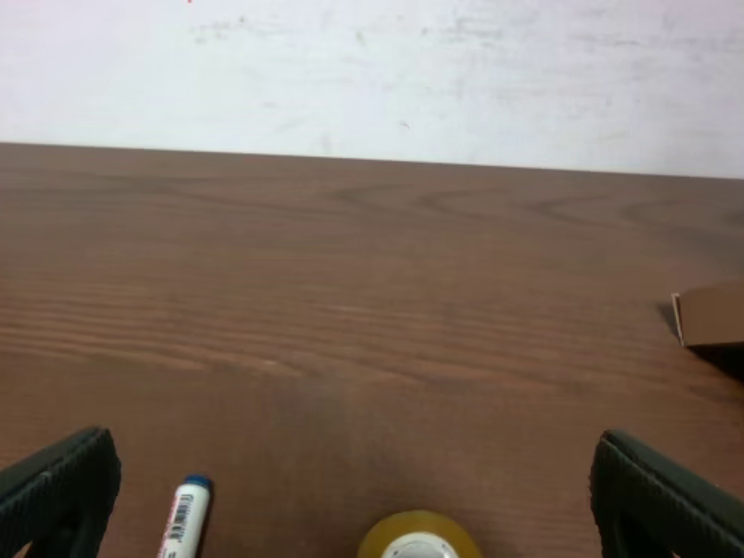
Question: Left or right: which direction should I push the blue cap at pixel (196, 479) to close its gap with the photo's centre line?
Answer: right

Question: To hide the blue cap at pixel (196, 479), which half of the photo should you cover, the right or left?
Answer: left

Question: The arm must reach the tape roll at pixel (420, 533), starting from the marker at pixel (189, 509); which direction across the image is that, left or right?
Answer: right

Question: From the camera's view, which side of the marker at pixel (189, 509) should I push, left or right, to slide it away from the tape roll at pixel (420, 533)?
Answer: right

